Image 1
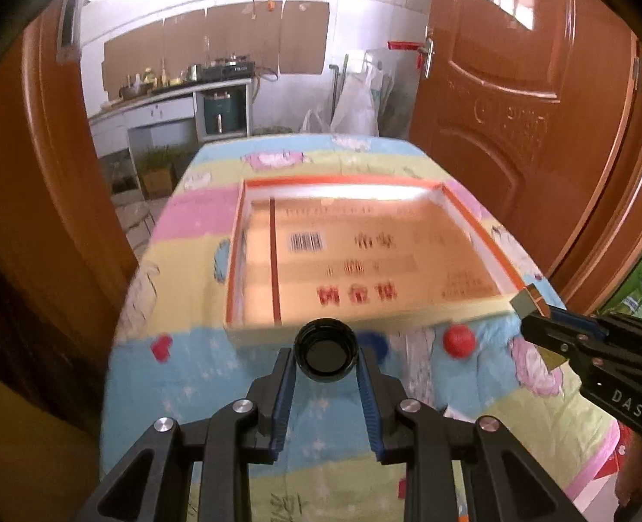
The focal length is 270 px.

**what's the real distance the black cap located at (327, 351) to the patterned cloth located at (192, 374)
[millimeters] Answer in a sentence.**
Between the black cap located at (327, 351) and the patterned cloth located at (192, 374), the distance is 122 millimetres.

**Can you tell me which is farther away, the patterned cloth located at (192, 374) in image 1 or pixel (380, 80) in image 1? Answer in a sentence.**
Measured from the camera, the farther of the patterned cloth located at (192, 374) in image 1 and pixel (380, 80) in image 1 is pixel (380, 80) in image 1.

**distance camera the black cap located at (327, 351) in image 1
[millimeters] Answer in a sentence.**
The z-distance from the camera to the black cap located at (327, 351) in image 1 is 122 millimetres.

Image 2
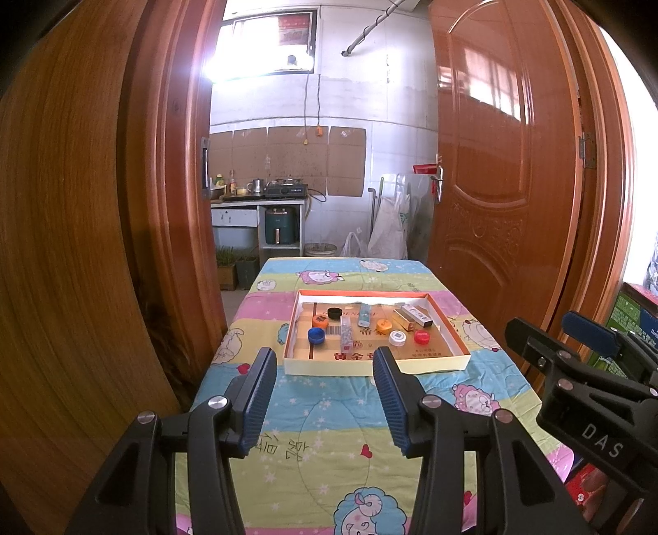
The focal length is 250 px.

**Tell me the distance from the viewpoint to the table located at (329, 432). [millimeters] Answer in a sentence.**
From the look of it, the table located at (329, 432) is 272 millimetres from the camera.

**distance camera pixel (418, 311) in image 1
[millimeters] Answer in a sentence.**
The estimated depth of pixel (418, 311) in image 1 from the camera is 198 millimetres.

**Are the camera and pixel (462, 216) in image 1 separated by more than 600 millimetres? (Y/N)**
N.

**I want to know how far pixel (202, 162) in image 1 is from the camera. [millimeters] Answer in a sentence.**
The range from the camera to pixel (202, 162) in image 1 is 473 millimetres.

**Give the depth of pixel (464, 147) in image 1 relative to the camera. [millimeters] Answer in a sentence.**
The distance from the camera to pixel (464, 147) in image 1 is 732 millimetres.

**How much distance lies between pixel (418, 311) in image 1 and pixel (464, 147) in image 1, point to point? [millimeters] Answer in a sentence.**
The distance of pixel (418, 311) in image 1 from pixel (464, 147) in image 1 is about 790 millimetres.

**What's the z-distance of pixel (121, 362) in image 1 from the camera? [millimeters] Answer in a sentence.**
The z-distance from the camera to pixel (121, 362) in image 1 is 169 millimetres.

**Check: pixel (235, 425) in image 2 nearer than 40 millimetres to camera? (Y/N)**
N.

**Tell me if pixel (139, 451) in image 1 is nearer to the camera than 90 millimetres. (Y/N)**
Y.

